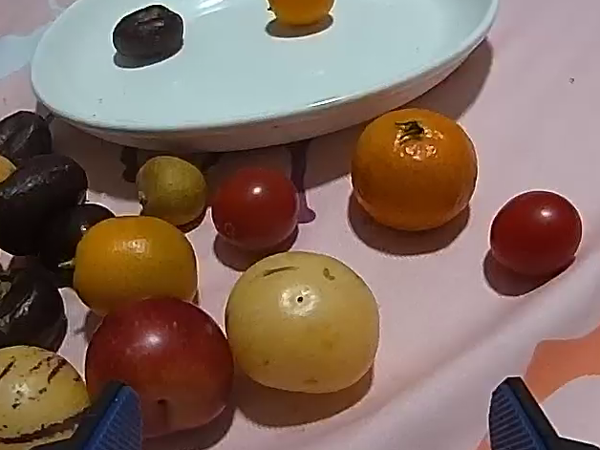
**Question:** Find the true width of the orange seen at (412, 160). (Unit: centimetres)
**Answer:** I'd put it at 4.3 centimetres.

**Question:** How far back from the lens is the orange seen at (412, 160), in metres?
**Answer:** Roughly 0.191 metres.

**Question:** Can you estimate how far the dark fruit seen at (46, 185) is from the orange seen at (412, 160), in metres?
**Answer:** That's roughly 0.130 metres.

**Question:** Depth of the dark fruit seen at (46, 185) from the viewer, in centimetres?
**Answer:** Looks like 19.8 centimetres.

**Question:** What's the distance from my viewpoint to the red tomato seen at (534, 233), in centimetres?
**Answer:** Its depth is about 17.7 centimetres.

